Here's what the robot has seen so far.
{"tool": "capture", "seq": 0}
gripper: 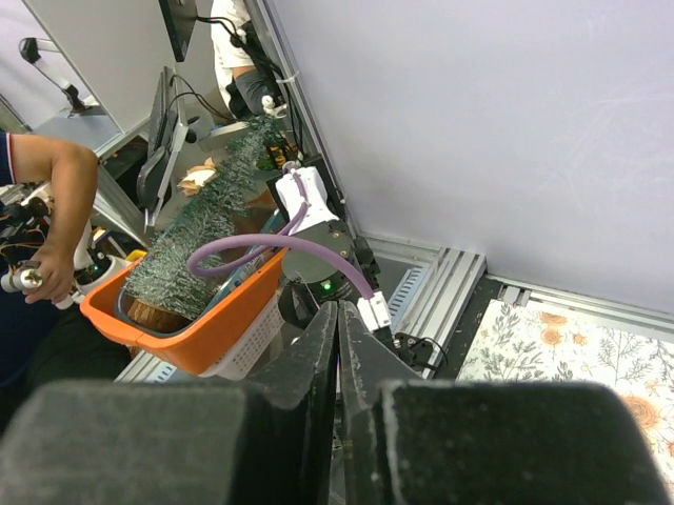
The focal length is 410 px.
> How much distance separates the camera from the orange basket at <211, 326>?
60.1 centimeters
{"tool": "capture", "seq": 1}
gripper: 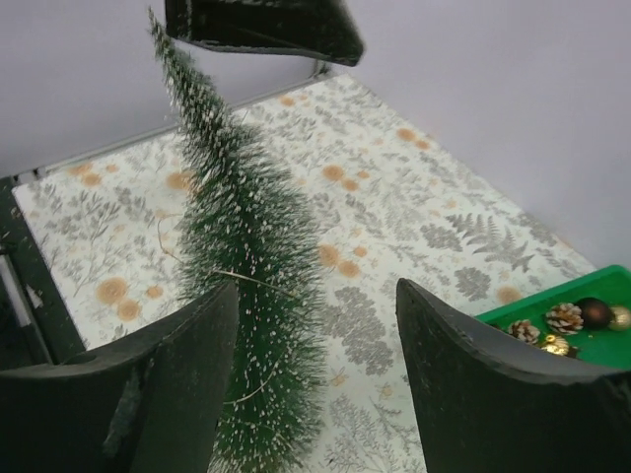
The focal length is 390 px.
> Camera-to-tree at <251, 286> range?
22.4 centimeters
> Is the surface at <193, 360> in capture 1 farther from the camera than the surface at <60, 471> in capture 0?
Yes
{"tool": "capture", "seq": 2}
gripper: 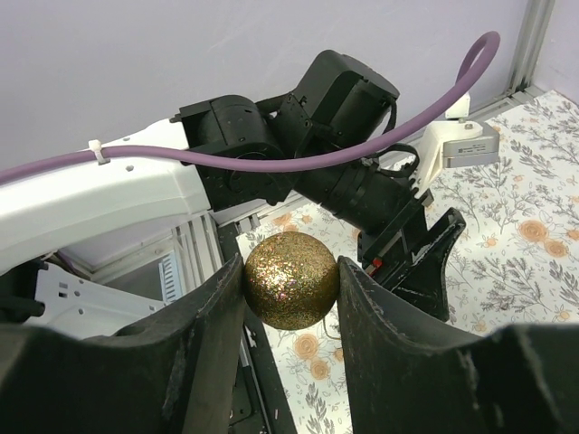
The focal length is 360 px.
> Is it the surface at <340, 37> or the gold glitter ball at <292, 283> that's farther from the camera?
The surface at <340, 37>
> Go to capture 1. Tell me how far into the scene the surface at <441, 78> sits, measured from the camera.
71.4 centimeters
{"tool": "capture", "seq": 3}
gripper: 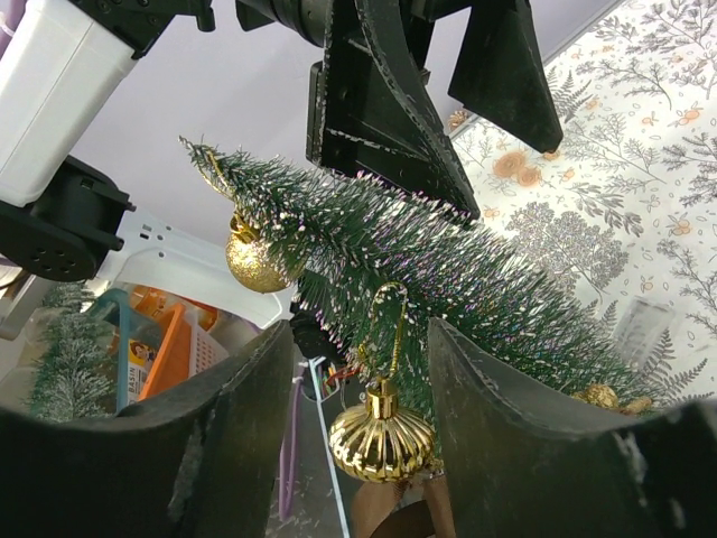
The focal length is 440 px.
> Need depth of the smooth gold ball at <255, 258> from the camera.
19.1 centimeters
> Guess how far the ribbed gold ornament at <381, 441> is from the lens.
15.6 centimeters
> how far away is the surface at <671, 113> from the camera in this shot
48.3 centimeters
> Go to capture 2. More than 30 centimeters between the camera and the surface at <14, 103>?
Yes
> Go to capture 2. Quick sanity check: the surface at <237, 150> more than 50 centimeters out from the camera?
No
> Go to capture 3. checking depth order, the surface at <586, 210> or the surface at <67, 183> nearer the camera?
The surface at <67, 183>
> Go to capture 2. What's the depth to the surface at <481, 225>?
58.7 centimeters
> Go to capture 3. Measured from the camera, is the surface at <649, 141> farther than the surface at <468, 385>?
Yes
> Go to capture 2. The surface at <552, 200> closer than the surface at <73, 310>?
No
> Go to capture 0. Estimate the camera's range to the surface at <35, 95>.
264.3 centimeters
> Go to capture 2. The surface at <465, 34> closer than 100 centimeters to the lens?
Yes
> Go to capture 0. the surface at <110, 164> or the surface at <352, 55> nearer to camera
The surface at <352, 55>
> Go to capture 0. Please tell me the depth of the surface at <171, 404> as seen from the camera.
3.3 centimeters
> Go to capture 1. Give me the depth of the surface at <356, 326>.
53.0 centimeters
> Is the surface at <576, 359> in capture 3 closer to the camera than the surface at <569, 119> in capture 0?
Yes
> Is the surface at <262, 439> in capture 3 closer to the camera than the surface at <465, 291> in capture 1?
Yes
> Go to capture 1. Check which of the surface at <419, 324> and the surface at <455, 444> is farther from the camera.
The surface at <419, 324>
